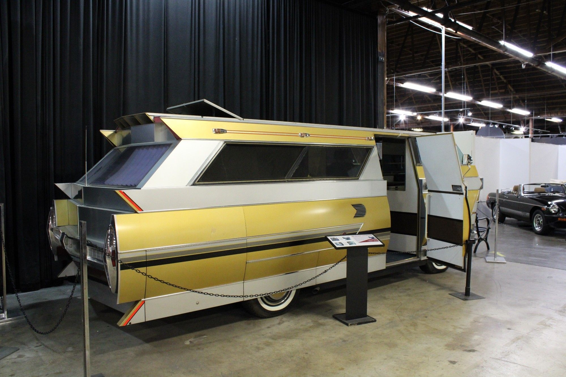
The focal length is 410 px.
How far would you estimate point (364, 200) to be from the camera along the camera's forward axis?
534 cm

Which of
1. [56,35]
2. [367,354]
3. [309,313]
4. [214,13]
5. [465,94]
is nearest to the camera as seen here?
[367,354]

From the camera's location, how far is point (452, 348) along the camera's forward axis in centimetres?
402

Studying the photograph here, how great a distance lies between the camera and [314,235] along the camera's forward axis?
4719 mm

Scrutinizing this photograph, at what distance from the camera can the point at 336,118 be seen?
945 cm

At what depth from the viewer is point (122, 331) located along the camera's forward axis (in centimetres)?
439

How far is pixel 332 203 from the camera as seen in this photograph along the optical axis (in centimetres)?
498

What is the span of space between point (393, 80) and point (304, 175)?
45.6 feet

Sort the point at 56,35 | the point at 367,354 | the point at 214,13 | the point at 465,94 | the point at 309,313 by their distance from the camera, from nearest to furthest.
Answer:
1. the point at 367,354
2. the point at 309,313
3. the point at 56,35
4. the point at 214,13
5. the point at 465,94

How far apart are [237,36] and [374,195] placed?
416 cm

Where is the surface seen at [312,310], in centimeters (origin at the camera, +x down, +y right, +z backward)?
(149, 35, -502)

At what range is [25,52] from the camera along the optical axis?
5.64 m

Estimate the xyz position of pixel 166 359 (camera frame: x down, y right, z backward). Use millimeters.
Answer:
(1556, -1054, -3730)

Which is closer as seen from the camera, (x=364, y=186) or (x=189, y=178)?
(x=189, y=178)

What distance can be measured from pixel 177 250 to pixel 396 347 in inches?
90.8

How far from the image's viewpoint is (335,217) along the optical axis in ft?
16.3

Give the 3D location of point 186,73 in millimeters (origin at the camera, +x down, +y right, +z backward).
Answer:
(-1948, -1647, -6988)

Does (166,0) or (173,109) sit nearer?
(173,109)

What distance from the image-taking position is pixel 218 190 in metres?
4.08

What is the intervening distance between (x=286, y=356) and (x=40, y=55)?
5206 millimetres

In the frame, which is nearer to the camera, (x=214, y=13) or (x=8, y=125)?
(x=8, y=125)

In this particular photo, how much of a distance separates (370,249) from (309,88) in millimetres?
4611

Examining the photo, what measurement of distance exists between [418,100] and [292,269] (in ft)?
68.0
